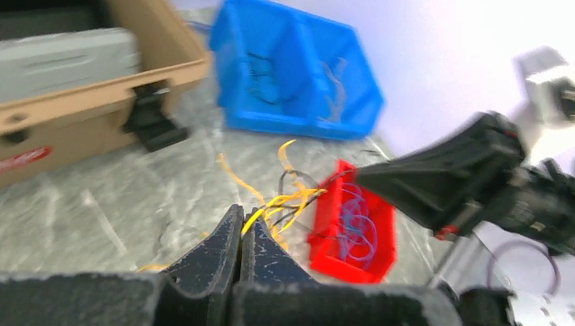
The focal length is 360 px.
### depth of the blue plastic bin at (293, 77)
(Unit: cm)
The distance between the lens and the blue plastic bin at (293, 77) is 68.6cm.

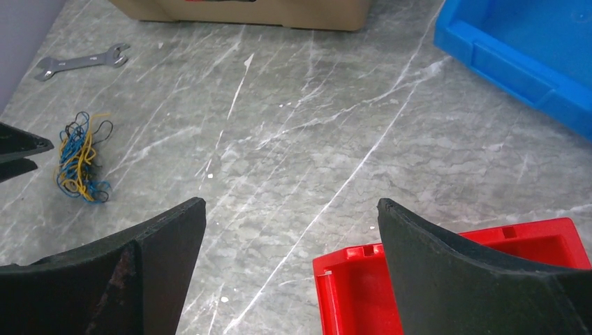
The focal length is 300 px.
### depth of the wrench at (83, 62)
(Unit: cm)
The distance between the lens and the wrench at (83, 62) is 53.1cm.

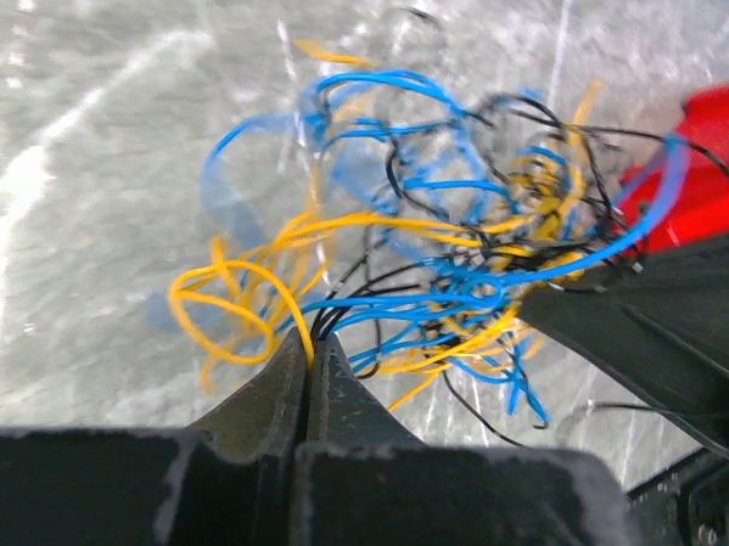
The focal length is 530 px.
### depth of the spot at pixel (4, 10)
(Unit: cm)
The distance between the lens and the spot at pixel (4, 10) is 18.3cm.

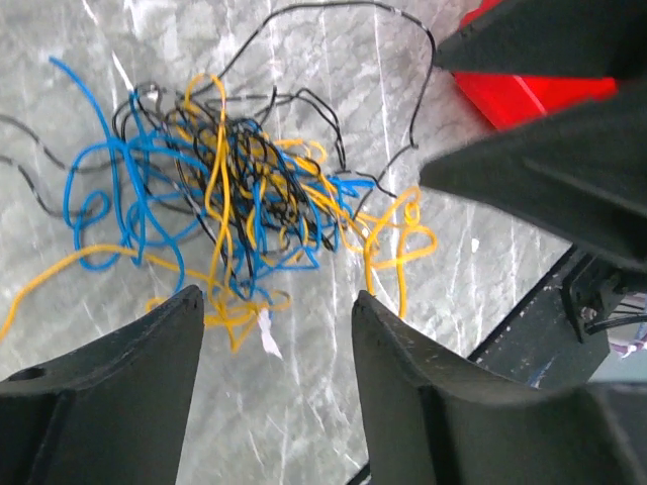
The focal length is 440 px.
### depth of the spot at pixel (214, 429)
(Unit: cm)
The distance between the lens and the spot at pixel (214, 429) is 22.4cm.

